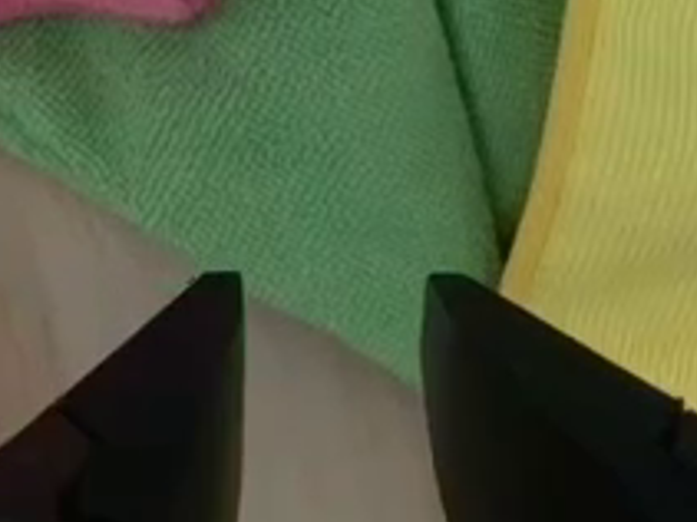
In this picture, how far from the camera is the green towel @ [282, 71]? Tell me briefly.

About 20.8 cm from the camera.

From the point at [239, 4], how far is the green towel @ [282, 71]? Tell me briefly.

They're about 1.6 cm apart.

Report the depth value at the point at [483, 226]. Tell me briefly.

Around 21.2 cm.

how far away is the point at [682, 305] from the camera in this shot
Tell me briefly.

Somewhere near 19.6 cm.

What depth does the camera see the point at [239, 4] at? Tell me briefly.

That's 20.7 cm.

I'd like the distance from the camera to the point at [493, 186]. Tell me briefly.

About 21.4 cm.

